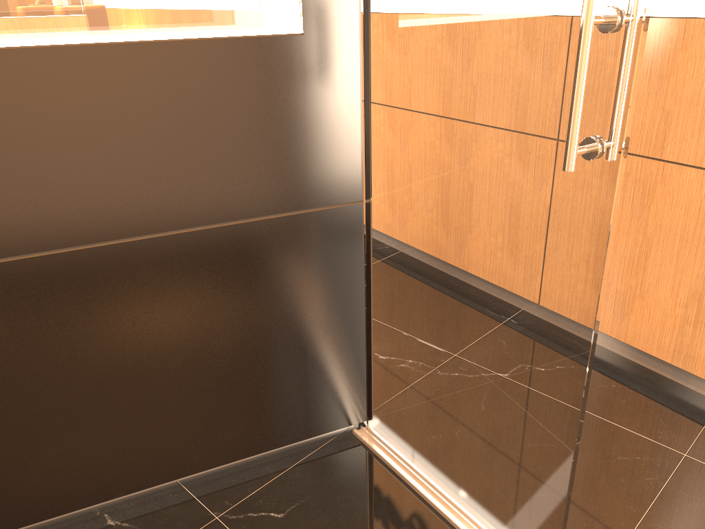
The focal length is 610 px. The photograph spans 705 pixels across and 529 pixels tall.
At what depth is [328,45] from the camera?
5.73ft

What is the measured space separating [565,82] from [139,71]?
1.04m

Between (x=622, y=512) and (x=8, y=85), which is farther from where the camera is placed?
(x=622, y=512)

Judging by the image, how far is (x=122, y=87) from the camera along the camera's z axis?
1.57 metres

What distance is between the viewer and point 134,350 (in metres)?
1.84

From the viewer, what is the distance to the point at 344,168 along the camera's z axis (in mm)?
1911

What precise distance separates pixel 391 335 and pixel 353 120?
708 mm

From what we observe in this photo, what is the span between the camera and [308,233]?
1940 millimetres

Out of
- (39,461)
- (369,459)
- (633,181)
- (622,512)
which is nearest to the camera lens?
(39,461)

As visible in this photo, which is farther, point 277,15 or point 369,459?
point 369,459

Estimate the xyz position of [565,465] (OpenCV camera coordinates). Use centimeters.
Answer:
(53, 50, 153)

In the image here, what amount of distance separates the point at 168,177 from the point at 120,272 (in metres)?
0.31

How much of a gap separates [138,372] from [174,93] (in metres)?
0.84

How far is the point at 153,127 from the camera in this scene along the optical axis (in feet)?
5.35

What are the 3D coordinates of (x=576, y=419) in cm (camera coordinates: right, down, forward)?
(54, 37, 146)

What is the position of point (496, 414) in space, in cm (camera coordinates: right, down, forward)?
(40, 42, 170)

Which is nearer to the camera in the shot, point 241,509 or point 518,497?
point 518,497

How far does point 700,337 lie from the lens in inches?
95.5

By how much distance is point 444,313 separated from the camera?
177 centimetres

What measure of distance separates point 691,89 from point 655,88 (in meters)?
0.14

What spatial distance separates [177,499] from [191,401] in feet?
1.19

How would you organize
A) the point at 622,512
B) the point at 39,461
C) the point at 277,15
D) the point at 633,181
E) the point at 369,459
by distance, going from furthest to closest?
the point at 633,181, the point at 369,459, the point at 622,512, the point at 39,461, the point at 277,15

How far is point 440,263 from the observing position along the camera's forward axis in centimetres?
173
